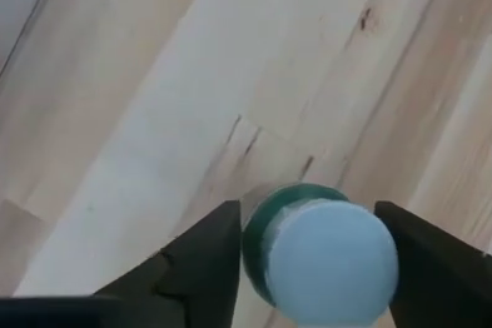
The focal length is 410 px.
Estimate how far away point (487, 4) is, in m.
0.20
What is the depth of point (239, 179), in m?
0.18
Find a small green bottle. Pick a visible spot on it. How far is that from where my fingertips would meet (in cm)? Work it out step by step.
Where the fingertips would meet: pixel (318, 218), depth ~ 11.0 cm
Small green bottle: pixel (318, 258), depth ~ 7.7 cm
Ahead = object depth - fingertip depth = 7.7 - 11.0 = -3.3 cm
Right of the fingertips ~ -0.3 cm
Down from the fingertips ~ 0.2 cm
Total distance = sqrt(ahead**2 + right**2 + down**2) = sqrt((-3.3)**2 + (-0.3)**2 + 0.2**2) = 3.3 cm
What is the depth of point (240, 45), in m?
0.18
